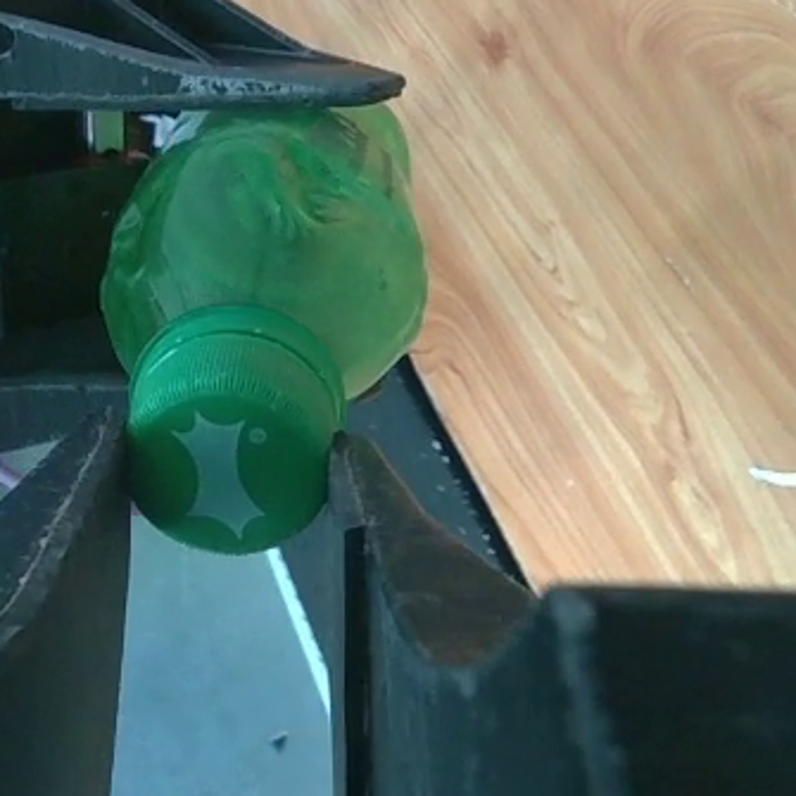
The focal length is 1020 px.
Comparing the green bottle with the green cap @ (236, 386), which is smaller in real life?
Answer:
The green cap.
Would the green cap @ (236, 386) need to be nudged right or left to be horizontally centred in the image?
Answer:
Right.
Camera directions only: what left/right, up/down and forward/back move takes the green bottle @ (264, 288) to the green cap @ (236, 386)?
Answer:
Left 4 millimeters, down 14 millimeters and back 31 millimeters.
